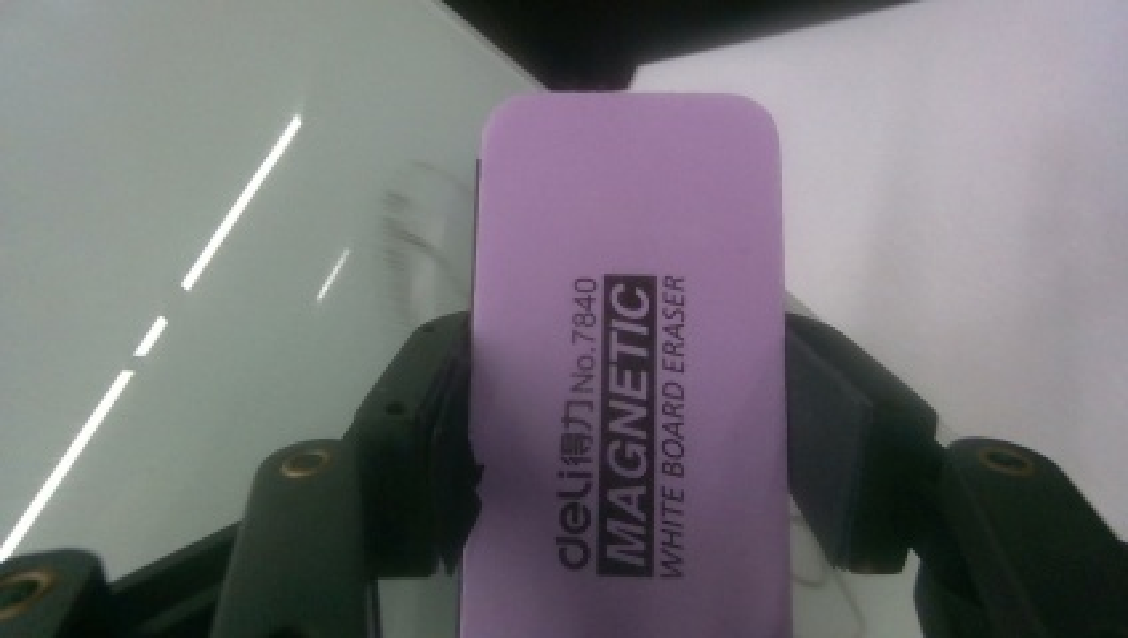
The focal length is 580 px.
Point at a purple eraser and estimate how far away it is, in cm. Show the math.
Location: (629, 543)
Edges: (474, 365), (783, 365)
Size in pixels = 783 − 474 = 309 px
True size ≈ 4.3 cm
Depth = focal length × true size ÷ size in pixels = 580 × 4.3 ÷ 309 = 8.1 cm
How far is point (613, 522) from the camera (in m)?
0.077
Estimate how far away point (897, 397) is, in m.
0.067
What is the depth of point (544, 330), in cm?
8.2
